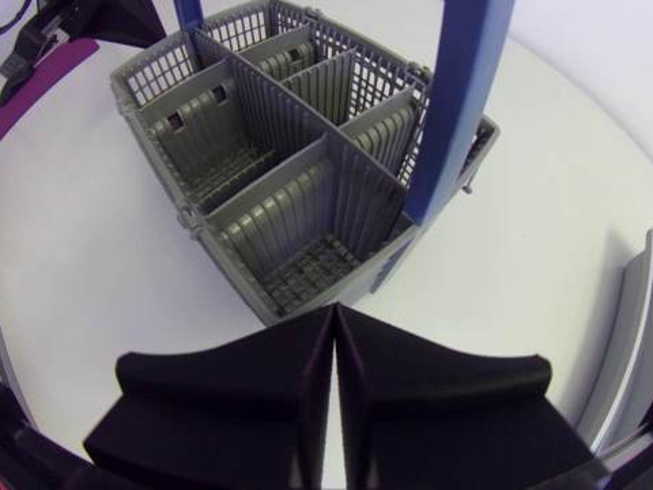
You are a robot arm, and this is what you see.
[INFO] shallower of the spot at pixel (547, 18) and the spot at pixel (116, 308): spot at pixel (116, 308)
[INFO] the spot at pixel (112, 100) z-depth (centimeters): 32
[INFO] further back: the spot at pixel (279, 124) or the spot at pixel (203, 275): spot at pixel (203, 275)
